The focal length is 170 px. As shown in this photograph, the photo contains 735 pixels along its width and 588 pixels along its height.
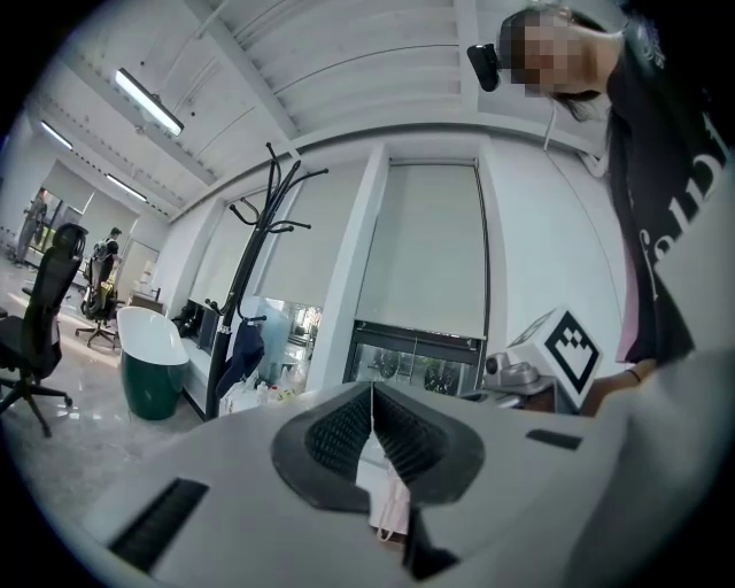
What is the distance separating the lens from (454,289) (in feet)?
3.093

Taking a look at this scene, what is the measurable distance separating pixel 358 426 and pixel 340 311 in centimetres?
80.6

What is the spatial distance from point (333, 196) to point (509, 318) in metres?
1.513

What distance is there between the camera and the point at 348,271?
91.3cm

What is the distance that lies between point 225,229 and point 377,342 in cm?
261.9

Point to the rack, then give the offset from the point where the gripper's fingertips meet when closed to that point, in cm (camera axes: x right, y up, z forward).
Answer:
(246, 275), offset (-44.4, 12.3, 42.8)

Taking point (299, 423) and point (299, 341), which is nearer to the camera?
point (299, 423)

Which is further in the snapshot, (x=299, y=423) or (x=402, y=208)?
(x=402, y=208)

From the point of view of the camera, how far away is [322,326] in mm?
855

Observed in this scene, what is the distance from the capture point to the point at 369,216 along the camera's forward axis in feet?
3.559

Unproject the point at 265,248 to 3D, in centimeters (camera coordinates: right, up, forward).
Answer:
(-89.7, 39.9, 134.7)

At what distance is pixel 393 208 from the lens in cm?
121.6

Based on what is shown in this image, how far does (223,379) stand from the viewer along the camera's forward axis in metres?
0.430

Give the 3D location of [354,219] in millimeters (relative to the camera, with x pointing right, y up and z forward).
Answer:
(-93, 459, 1012)

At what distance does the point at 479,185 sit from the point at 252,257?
1.568m

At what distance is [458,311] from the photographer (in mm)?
903

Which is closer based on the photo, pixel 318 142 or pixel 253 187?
pixel 318 142

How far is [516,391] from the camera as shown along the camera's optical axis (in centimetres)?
11.3
